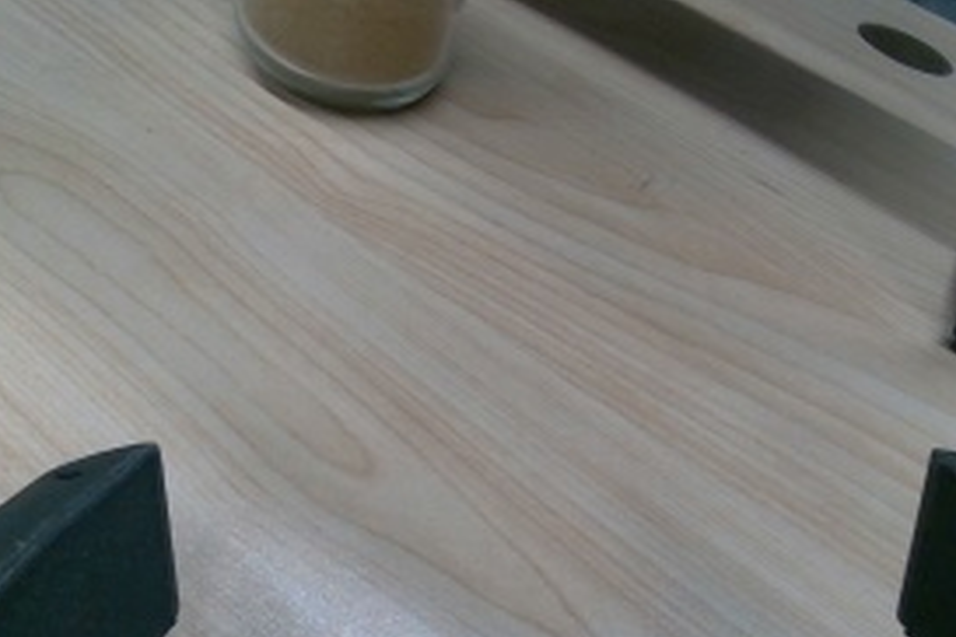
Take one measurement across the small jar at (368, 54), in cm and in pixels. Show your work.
Real size ≈ 4.3 cm
Edge pixels: (250, 54), (453, 54)
Size in the image = 453 - 250 = 203 px
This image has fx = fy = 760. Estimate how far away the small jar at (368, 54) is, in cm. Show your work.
Distance = focal length · real size / size in the image = 760 · 4.3 / 203 = 16.1 cm
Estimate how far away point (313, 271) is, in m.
0.13
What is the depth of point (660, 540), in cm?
11.2
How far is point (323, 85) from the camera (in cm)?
15.4
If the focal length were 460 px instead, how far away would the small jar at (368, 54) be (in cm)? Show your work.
Distance = focal length · real size / size in the image = 460 · 4.3 / 203 = 9.7 cm
